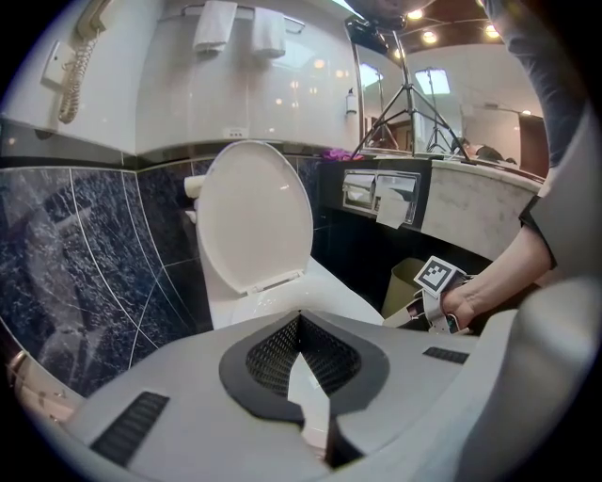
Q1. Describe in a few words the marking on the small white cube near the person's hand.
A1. Black and white square code

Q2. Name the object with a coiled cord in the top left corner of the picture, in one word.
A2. Telephone

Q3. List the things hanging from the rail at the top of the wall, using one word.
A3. Towels

Q4. Quick one: depth of the raised lid at (x=252, y=216) (inches)? Tell me briefly.
A4. Depth: 16.0 in.

